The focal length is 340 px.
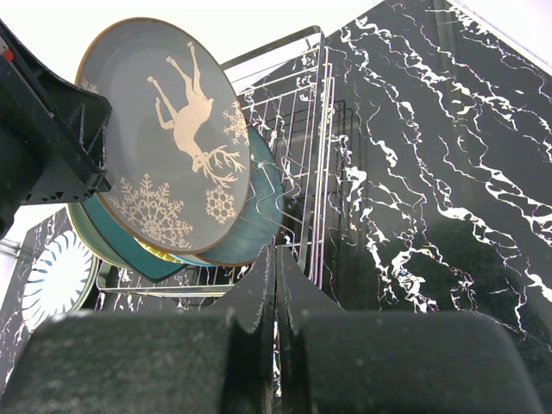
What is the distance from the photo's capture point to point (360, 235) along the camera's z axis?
42.4 centimetres

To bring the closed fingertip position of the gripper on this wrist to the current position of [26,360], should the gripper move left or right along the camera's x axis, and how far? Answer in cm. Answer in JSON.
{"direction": "left", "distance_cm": 2.2}

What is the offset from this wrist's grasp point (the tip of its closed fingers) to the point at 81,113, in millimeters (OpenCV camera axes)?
(-123, -81, 61)

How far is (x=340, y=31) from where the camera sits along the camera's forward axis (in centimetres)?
66.1

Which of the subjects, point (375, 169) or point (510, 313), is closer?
point (510, 313)

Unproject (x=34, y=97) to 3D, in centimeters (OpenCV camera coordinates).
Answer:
(-11.1, -5.1, 15.0)

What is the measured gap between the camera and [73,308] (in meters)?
0.594

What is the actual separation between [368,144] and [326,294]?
431mm

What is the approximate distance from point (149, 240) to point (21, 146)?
0.136m

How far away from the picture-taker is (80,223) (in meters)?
0.420

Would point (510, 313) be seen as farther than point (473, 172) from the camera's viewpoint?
No

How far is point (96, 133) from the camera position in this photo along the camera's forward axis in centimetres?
22.6

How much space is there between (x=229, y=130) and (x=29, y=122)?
24.9 cm

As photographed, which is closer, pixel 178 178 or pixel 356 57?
pixel 178 178

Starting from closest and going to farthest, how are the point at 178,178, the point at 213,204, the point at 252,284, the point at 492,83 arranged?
the point at 252,284 < the point at 178,178 < the point at 213,204 < the point at 492,83

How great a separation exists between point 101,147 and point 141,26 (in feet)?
0.401

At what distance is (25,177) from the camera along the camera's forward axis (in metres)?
0.156

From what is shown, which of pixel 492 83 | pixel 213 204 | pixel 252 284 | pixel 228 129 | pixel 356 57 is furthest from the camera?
pixel 356 57

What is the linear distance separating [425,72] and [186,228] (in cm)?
42.3

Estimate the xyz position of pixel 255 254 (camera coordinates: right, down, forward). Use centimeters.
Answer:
(-2.9, 5.3, 41.2)

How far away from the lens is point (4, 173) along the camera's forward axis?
143 millimetres

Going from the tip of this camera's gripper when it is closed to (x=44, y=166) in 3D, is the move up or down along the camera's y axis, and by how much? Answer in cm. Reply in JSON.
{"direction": "up", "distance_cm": 4.2}

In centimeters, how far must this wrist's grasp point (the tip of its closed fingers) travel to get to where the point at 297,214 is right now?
34.1

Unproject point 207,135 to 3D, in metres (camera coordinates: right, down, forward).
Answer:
(-0.077, -0.080, 0.359)

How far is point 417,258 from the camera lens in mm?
375

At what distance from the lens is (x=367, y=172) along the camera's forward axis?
0.465m

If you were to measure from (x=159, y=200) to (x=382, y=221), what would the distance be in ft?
0.865
